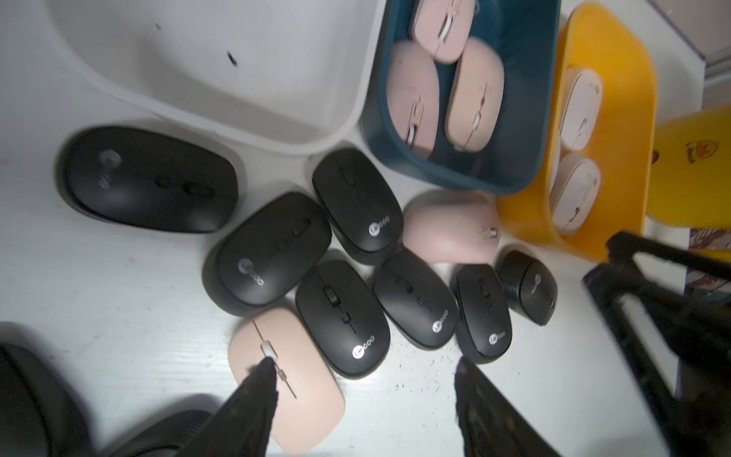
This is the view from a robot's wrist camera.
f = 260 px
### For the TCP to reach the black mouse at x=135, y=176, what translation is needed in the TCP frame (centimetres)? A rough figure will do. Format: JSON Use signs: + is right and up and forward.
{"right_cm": -14, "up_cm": 4, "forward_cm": 9}

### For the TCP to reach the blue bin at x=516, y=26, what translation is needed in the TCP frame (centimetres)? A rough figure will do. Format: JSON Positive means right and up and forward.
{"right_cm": 16, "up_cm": 14, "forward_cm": 27}

